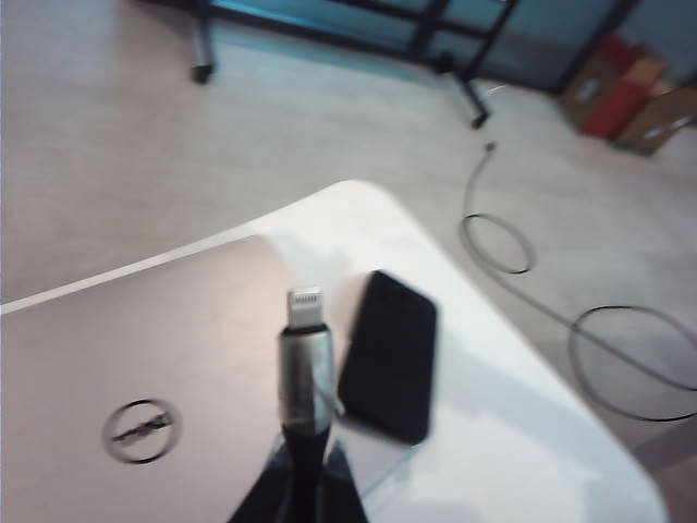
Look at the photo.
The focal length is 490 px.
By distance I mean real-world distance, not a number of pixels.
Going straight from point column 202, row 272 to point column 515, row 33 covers 277.0 cm.
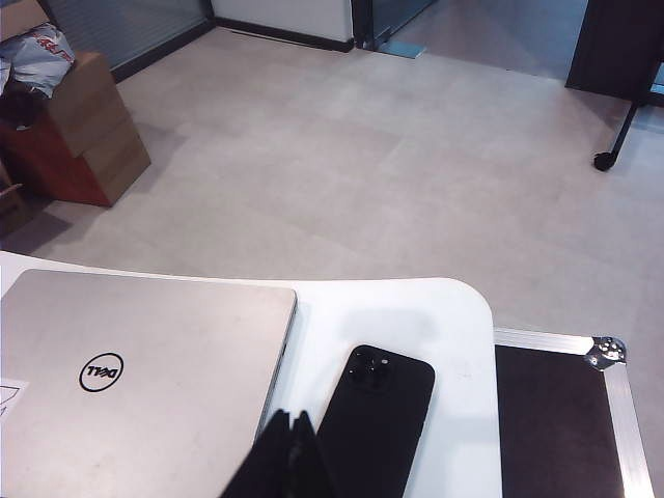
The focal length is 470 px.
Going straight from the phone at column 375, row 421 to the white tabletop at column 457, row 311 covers 14.5 cm.
